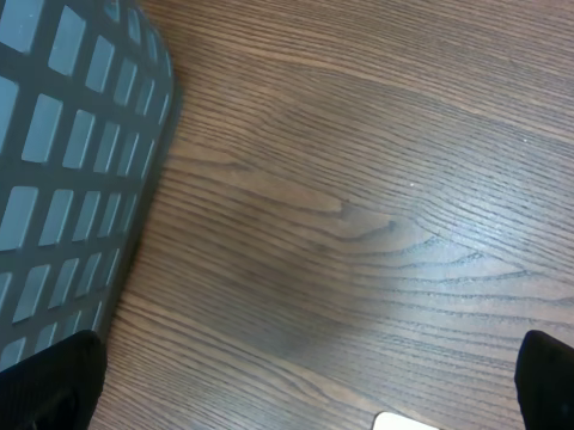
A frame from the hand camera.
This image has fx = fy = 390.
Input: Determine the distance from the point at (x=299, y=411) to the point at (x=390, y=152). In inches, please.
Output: 7.8 in
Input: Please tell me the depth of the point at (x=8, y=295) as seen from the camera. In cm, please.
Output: 16.5 cm
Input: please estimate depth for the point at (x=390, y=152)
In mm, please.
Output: 273 mm
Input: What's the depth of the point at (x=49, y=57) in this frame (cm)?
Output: 14.8 cm
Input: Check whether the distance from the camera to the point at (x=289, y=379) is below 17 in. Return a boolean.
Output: true
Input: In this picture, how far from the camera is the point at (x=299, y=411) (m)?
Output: 0.280 m
